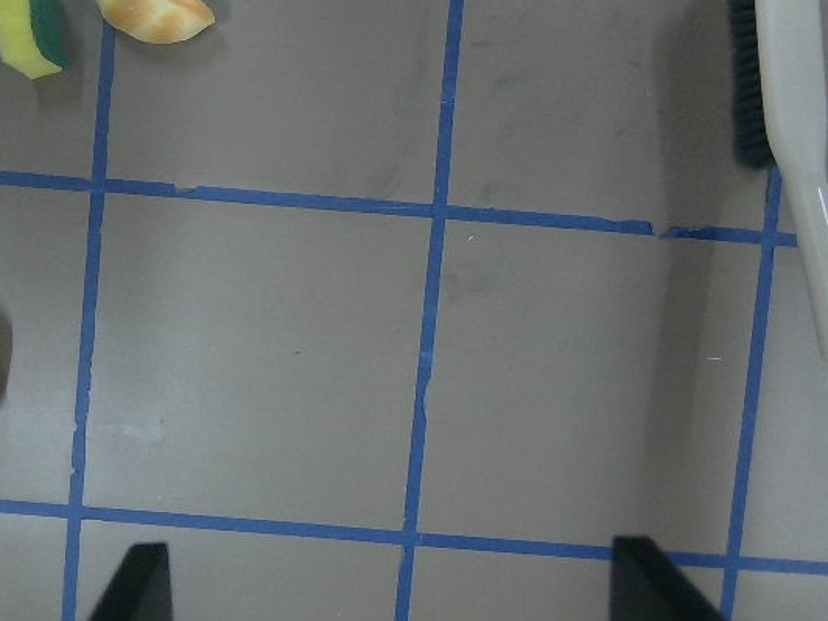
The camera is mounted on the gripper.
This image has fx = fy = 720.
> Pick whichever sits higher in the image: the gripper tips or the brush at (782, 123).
the brush at (782, 123)
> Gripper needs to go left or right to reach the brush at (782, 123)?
right
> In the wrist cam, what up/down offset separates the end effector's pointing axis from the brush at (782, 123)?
up by 0.140 metres
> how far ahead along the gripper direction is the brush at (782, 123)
0.316 metres
